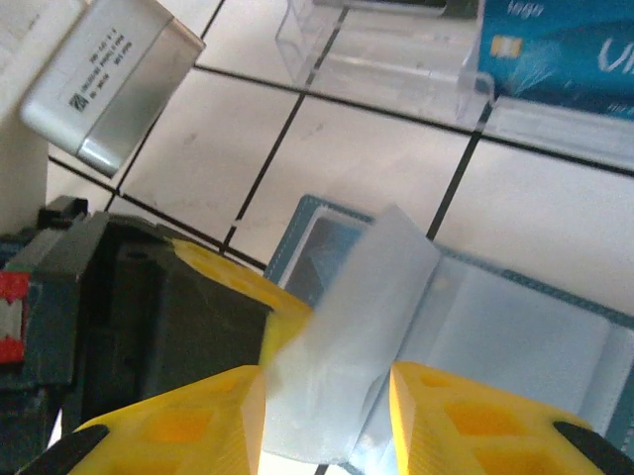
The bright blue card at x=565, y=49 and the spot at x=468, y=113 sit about 0.046 m from each other.
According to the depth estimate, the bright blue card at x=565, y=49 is 0.147 m from the camera.
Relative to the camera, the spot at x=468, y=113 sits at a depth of 0.186 m.
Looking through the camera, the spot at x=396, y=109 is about 0.200 m away.
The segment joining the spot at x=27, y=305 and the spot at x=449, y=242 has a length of 0.151 m.
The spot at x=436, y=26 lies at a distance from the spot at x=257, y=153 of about 0.113 m.
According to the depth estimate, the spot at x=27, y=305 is 0.078 m from the camera.
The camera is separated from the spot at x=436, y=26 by 0.187 m.
